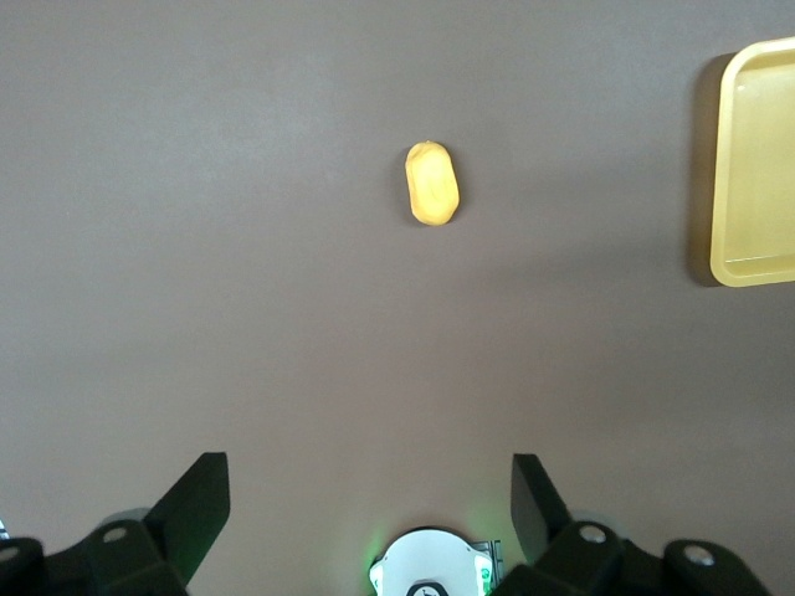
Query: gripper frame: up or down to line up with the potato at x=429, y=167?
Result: up
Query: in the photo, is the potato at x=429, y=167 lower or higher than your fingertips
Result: higher
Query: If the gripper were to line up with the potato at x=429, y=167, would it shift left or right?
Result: right
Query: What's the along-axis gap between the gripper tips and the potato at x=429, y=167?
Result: 34.9 cm
